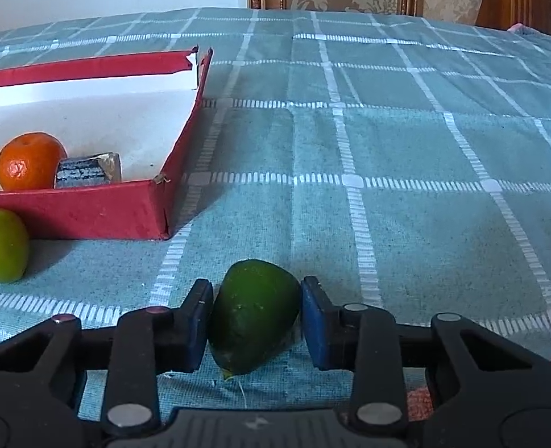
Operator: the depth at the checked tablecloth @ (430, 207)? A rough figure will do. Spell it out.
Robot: Twenty-two centimetres
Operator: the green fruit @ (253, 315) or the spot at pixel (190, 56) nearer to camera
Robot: The green fruit @ (253, 315)
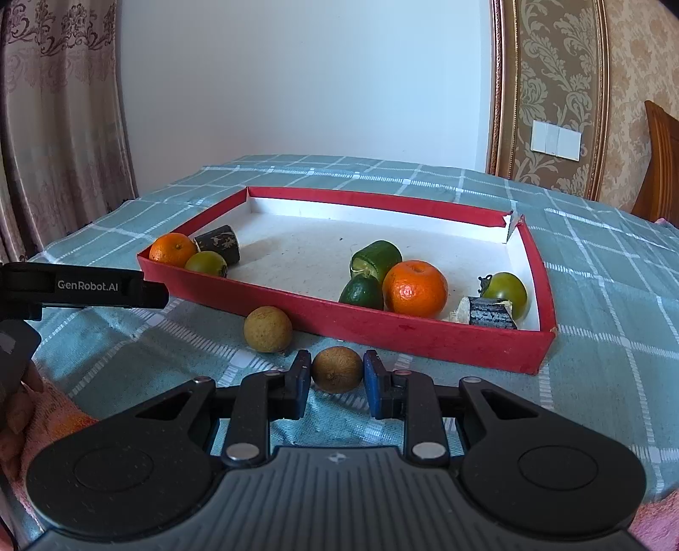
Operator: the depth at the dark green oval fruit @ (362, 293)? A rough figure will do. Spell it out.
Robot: Nineteen centimetres
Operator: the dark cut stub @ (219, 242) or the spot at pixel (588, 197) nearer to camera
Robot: The dark cut stub @ (219, 242)
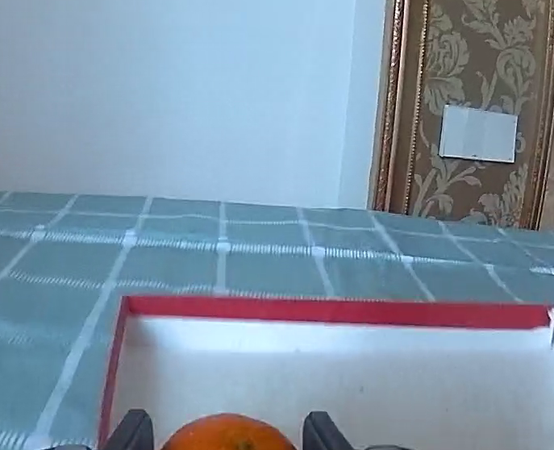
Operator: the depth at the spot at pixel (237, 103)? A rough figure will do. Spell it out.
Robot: Ninety-four centimetres
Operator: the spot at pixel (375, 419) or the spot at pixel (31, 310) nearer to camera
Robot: The spot at pixel (375, 419)
